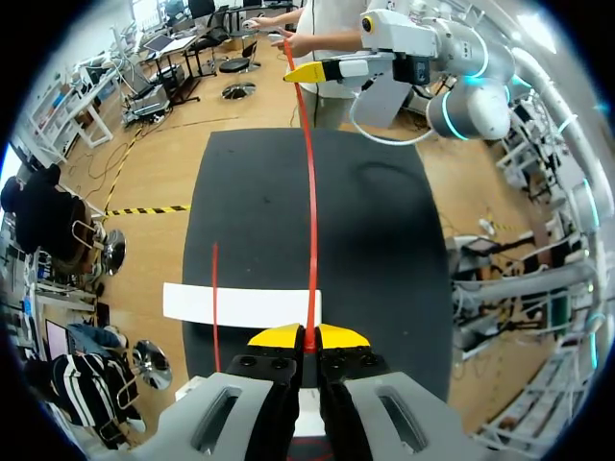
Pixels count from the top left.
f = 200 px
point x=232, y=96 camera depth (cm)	163
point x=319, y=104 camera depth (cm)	64
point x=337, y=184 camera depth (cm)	51
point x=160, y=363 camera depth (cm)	88
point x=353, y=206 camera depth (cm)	50
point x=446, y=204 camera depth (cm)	153
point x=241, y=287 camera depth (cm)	41
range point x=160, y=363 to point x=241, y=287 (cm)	124
